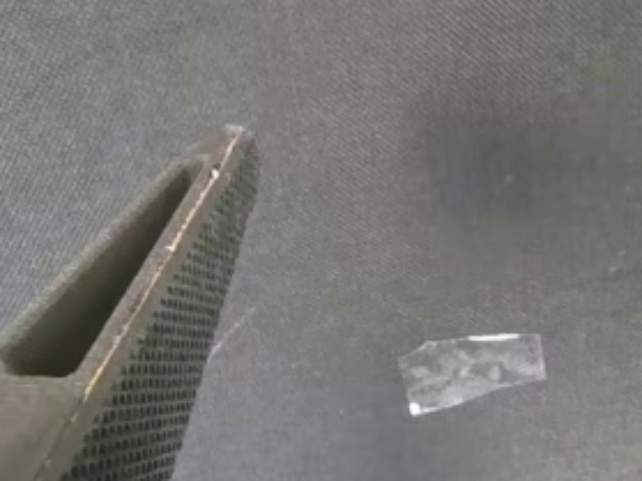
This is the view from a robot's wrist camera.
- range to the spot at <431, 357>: 30 centimetres
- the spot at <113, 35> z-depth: 25 centimetres
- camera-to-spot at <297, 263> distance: 29 centimetres
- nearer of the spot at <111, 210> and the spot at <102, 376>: the spot at <102, 376>
